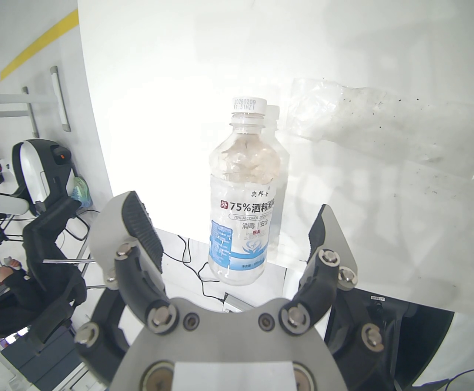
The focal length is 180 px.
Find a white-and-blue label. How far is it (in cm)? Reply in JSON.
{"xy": [241, 208], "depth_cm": 14.4}
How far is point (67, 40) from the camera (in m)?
1.056
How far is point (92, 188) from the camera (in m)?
1.470
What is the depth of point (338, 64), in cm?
13.7
